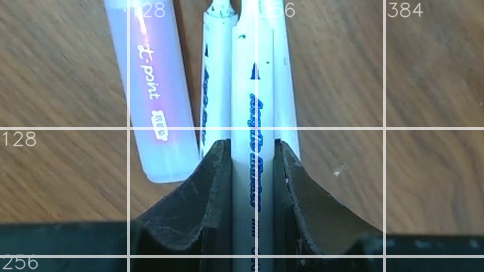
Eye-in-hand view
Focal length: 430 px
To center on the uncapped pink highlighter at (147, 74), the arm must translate left.
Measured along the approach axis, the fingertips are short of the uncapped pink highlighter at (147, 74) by 25 mm.
